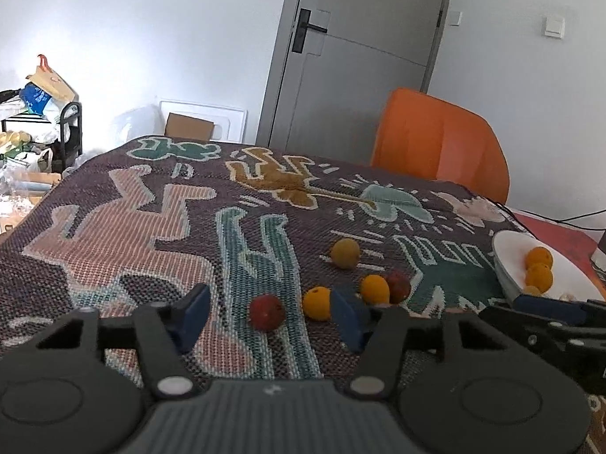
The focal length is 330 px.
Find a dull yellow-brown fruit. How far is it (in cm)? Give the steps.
Location: (345, 253)
Opposite edges: (339, 268), (351, 238)
Size in the image = √((351 − 339)² + (268 − 238)²) = 32 px
Real size ≈ 2.8 cm
Distance from the camera = focal length × real size ÷ size in the image = 330 × 2.8 ÷ 32 = 28.9 cm
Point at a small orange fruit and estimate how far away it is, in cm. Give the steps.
Location: (318, 304)
Opposite edges: (316, 286), (316, 321)
Size in the image = 321 − 286 = 35 px
Real size ≈ 2.5 cm
Distance from the camera = focal length × real size ÷ size in the image = 330 × 2.5 ÷ 35 = 23.6 cm
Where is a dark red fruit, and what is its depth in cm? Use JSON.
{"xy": [267, 312], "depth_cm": 20.0}
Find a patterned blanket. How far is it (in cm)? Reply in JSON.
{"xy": [109, 227], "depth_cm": 26.3}
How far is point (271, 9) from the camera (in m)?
1.40
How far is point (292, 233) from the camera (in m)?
0.31
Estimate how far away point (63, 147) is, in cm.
141.6
